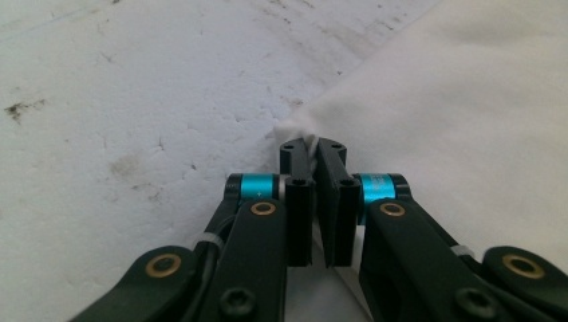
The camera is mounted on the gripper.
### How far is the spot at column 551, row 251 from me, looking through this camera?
9.7 centimetres

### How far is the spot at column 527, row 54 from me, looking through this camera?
16.7 centimetres

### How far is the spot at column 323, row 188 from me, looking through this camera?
9.1 centimetres

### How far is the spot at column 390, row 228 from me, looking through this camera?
6.6 centimetres

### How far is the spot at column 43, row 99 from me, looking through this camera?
11.8 centimetres

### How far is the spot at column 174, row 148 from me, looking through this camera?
11.5 centimetres

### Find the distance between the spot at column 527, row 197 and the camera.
10.7 centimetres

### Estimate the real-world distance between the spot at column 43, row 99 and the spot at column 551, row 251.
19.7 centimetres

